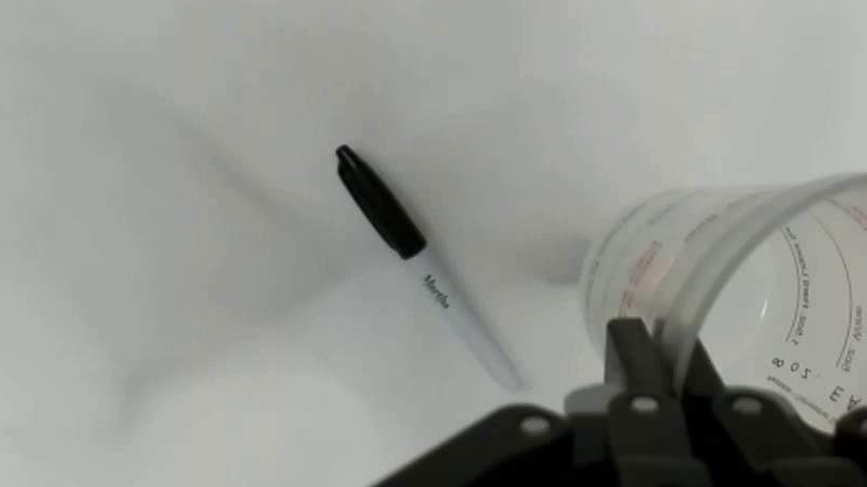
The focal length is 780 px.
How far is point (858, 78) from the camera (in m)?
0.346
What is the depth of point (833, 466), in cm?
10.4
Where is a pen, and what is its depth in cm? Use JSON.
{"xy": [377, 204], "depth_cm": 33.2}
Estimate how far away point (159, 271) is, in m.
0.340
